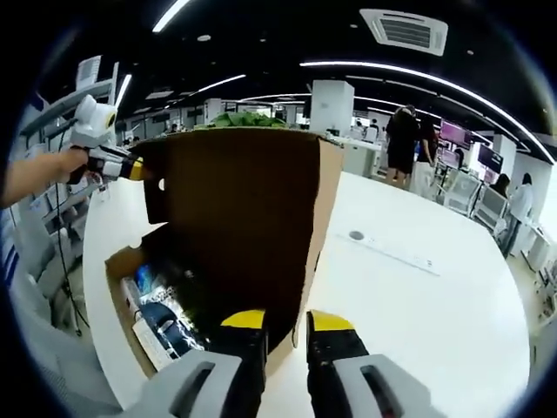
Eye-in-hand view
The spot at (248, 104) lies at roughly 217.4 in from the camera.
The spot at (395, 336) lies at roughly 8.3 in from the camera.
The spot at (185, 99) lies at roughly 182.3 in from the camera.
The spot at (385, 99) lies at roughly 170.7 in from the camera.
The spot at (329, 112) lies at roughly 177.7 in from the camera.
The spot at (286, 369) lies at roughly 7.2 in from the camera.
